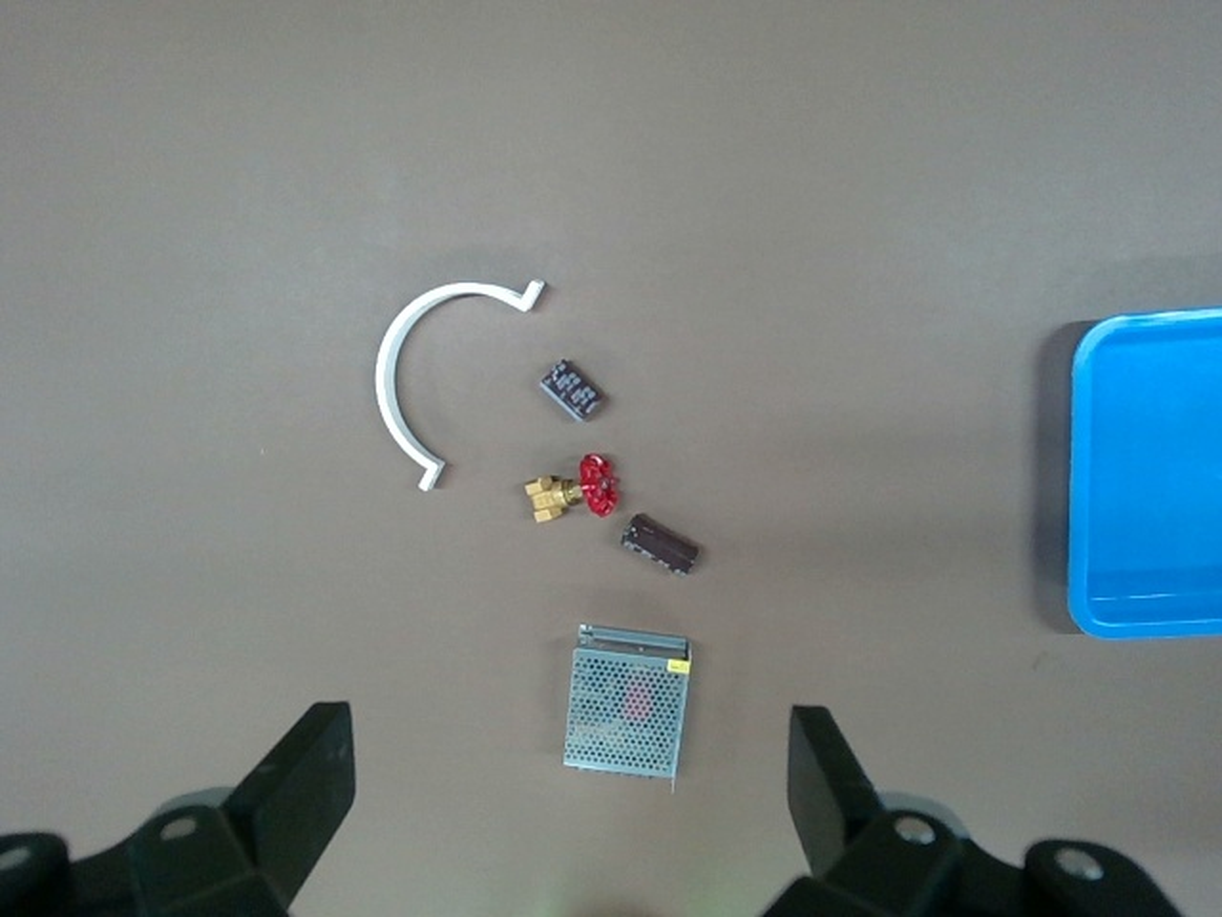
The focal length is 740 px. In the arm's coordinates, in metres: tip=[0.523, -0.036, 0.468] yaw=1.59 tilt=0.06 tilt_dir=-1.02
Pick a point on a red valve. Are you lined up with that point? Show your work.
Red valve: at (600, 491)
Where the gripper would land: (634, 473)
Offset right in the picture: about -0.026 m
Offset up in the picture: about -0.009 m
Picture right, in the arm's axes = (cos(yaw), sin(yaw)) = (cos(1.59), sin(1.59)) = (-0.019, 1.000)
Picture up, in the arm's axes = (-sin(yaw), cos(yaw)) = (-1.000, -0.019)
Move = offset right * picture right + offset up * picture up = -0.026 * (-0.019, 1.000) + (-0.009) * (-1.000, -0.019) = (0.009, -0.026) m
Goal = tip + move = (0.523, -0.036) + (0.009, -0.026) = (0.532, -0.062) m
Distance to move = sqrt(0.009^2 + (-0.026)^2) = 0.028 m
Lined up (within 0.02 m)? 0.028 >= 0.02, so no
